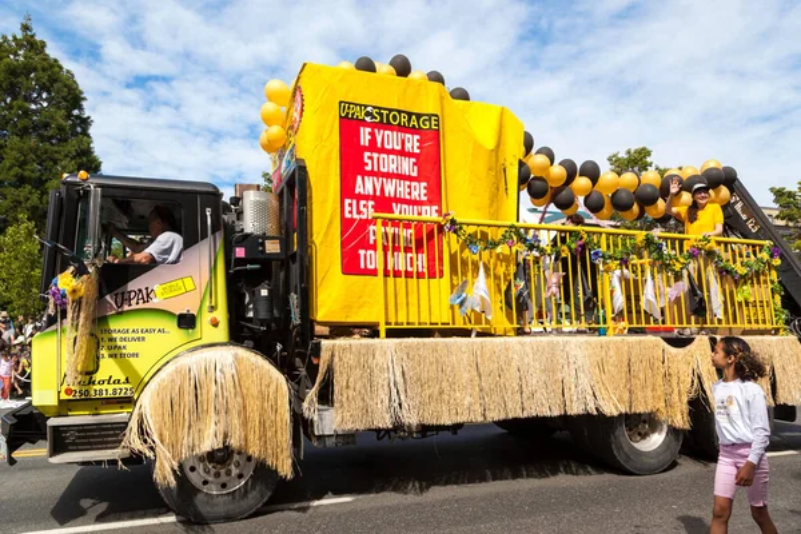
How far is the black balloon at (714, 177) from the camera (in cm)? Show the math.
Edges: (709, 167), (719, 186)
Actual size ≈ 27.1 cm
Size in pixels = √((719 − 709)² + (186 − 167)²) = 21 px
Focal length ≈ 580 px
Depth = focal length × actual size / size in pixels = 580 × 27.1 / 21 = 748.5 cm
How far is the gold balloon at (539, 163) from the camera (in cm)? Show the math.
Edges: (527, 163), (551, 163)
Actual size ≈ 29.1 cm
Size in pixels = 551 − 527 = 24 px
Depth = focal length × actual size / size in pixels = 580 × 29.1 / 24 = 703.2 cm
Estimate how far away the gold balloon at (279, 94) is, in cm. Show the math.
Edges: (279, 79), (279, 105)
Actual size ≈ 28.9 cm
Size in pixels = 105 − 79 = 26 px
Depth = focal length × actual size / size in pixels = 580 × 28.9 / 26 = 644.7 cm
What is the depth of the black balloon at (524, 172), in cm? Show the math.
Edges: (524, 161), (523, 187)
Actual size ≈ 30.1 cm
Size in pixels = √((524 − 523)² + (187 − 161)²) = 26 px
Depth = focal length × actual size / size in pixels = 580 × 30.1 / 26 = 671.5 cm
